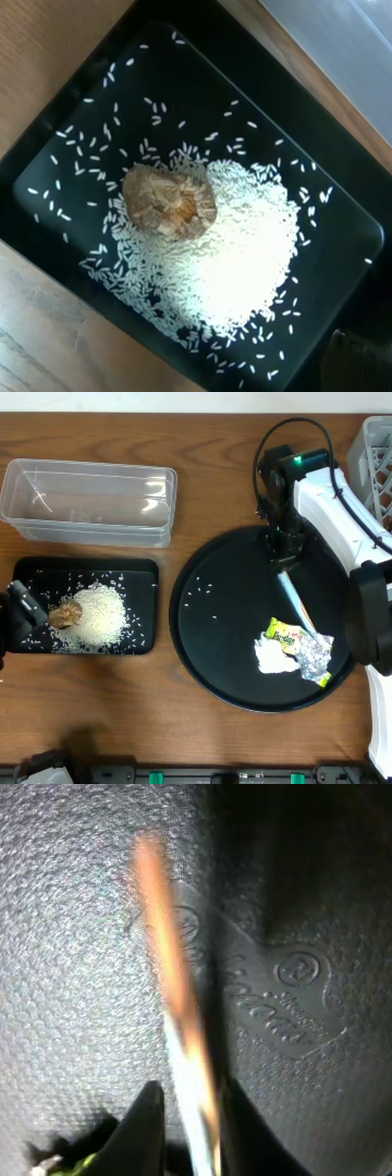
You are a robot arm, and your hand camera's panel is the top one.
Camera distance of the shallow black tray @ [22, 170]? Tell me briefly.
Seen from the camera, the shallow black tray @ [22, 170] lies at a depth of 24.5 cm.
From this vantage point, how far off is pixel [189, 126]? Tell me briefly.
The estimated depth of pixel [189, 126] from the camera is 28.6 cm.
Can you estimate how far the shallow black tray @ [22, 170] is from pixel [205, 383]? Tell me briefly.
Going straight from pixel [205, 383] to the shallow black tray @ [22, 170] covers 19.2 cm.
